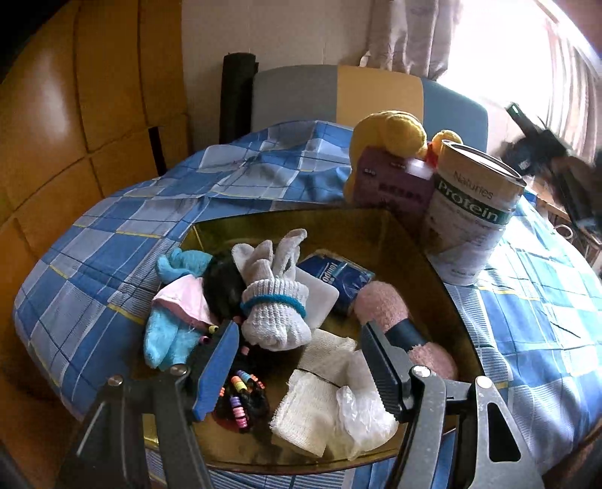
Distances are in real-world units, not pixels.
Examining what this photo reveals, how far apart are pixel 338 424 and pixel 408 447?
0.308ft

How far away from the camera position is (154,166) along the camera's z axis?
0.903 metres

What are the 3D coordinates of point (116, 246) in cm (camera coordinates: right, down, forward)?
(-34.7, -3.0, 33.9)

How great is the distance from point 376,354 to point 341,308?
0.407 feet

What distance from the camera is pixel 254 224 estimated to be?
30.0 centimetres

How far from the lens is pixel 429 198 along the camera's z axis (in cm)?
25.0

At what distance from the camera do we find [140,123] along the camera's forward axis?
0.722 m

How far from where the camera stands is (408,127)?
8.61 inches

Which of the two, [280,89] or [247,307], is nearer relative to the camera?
[247,307]

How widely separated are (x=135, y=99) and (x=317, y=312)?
1.149 m

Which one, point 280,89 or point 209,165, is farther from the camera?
point 280,89

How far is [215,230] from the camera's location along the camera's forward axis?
298 millimetres

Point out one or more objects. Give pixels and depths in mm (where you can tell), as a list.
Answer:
- gold tray [358, 226]: 305 mm
- protein tin [470, 211]: 197 mm
- black beaded hair tie [241, 399]
- pink roll [395, 316]: 178 mm
- purple box [391, 188]: 267 mm
- rolled white sock [275, 312]: 155 mm

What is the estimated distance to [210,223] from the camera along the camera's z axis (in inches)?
11.42

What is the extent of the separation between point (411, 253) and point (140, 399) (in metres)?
0.266

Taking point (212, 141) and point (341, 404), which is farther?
point (212, 141)

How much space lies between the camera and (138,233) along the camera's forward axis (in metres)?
0.367

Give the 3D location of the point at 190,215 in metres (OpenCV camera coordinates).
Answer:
(-0.201, -0.087, 0.388)
